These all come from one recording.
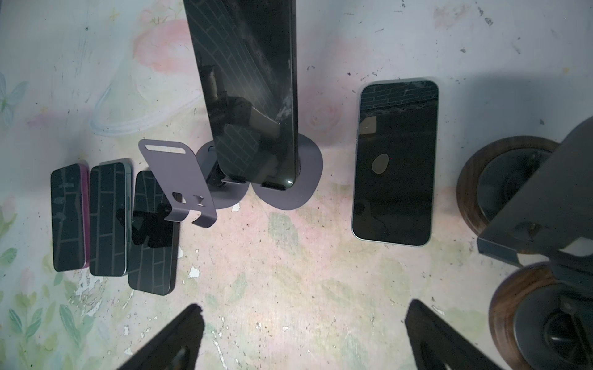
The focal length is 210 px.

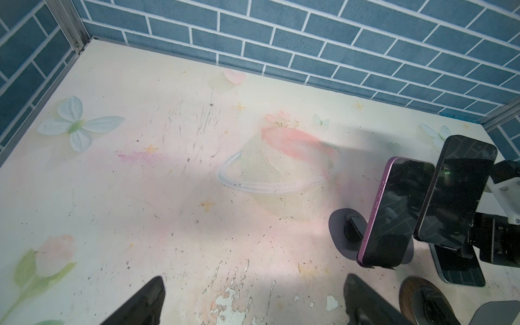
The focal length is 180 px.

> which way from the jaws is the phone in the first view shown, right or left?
left
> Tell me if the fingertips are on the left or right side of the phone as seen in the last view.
left
